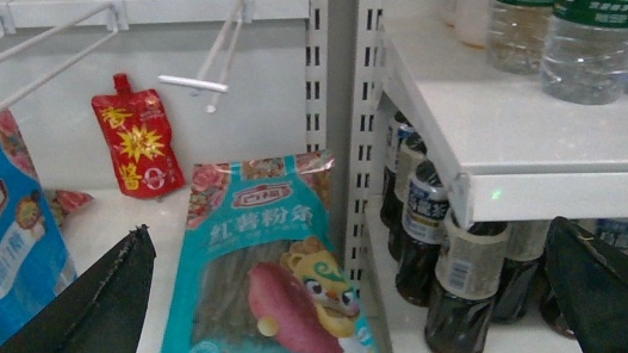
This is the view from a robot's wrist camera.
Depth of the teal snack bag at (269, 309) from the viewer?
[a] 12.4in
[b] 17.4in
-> b
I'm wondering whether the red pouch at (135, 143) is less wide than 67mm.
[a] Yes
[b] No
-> b
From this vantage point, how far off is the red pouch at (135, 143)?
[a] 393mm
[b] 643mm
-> b
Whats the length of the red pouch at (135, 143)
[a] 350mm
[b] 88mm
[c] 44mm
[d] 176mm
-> d
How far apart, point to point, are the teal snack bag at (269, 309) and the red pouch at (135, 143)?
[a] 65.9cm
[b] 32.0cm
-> b
